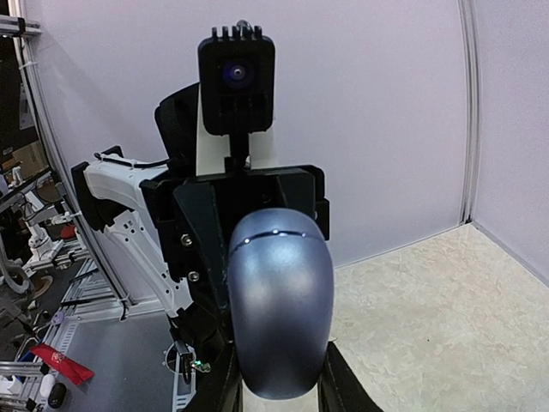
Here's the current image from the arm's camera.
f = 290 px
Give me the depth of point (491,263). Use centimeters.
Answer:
57.0 cm
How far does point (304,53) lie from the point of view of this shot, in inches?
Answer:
20.9 in
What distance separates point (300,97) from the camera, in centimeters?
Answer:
56.9 cm
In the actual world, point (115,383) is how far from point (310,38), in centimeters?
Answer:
82.1 cm
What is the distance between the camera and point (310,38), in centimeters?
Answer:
51.8 cm
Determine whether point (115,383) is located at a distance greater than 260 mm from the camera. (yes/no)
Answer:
yes
